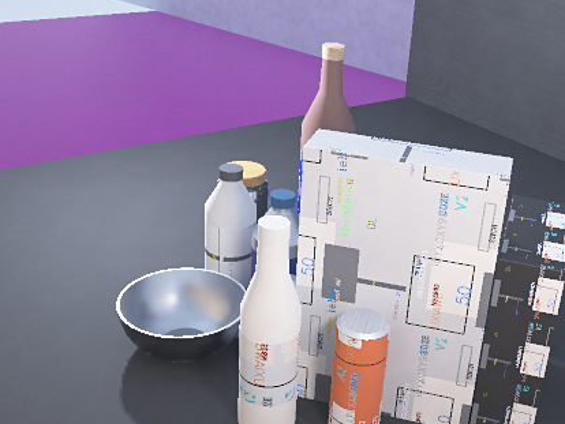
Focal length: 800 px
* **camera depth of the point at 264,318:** 29.9 in
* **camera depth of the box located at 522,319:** 29.9 in
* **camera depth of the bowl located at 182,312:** 39.3 in
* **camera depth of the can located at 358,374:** 30.4 in
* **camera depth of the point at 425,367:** 32.0 in
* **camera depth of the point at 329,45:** 42.3 in
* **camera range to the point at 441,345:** 31.4 in
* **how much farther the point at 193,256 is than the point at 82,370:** 9.4 in
